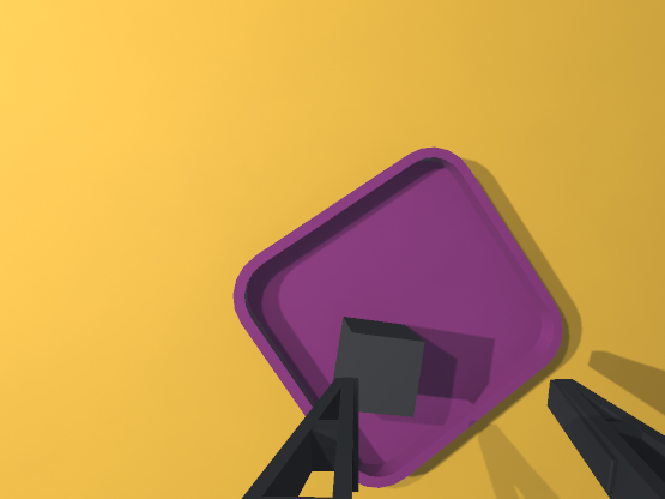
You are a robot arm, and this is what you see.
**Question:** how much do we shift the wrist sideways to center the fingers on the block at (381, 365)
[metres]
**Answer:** left: 0.015 m

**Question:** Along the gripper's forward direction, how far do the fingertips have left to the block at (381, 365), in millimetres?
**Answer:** 57 mm

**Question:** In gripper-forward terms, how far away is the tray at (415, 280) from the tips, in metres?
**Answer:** 0.097 m

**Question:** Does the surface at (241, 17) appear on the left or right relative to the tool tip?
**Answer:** left

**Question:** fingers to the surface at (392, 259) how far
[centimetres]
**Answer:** 9.8 cm

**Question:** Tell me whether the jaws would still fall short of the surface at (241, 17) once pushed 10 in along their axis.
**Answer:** nope

